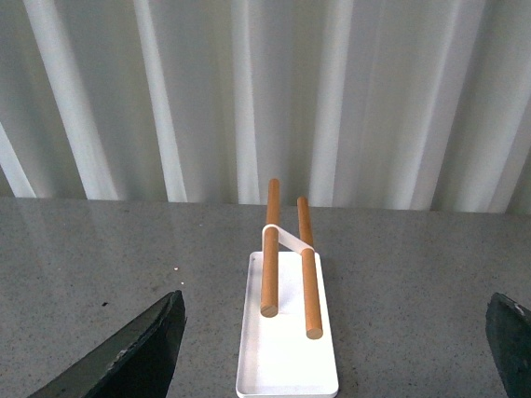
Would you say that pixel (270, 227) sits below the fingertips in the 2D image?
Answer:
No
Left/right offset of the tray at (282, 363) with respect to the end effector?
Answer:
Left by 2.5 cm
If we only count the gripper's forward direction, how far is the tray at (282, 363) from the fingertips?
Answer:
About 20.5 cm
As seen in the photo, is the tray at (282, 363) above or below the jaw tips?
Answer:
Below
